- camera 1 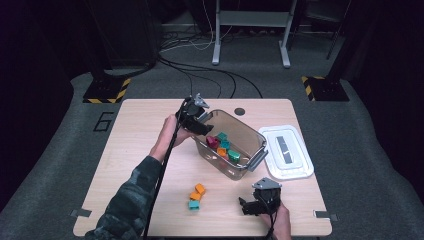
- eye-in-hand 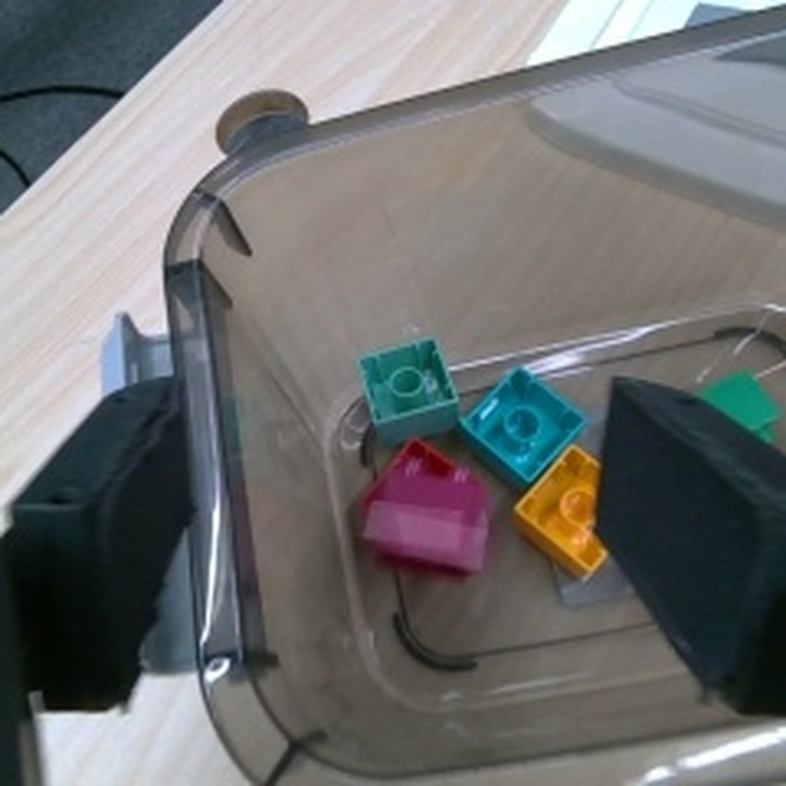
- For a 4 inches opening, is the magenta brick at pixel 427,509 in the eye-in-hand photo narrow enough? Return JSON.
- {"answer": true}
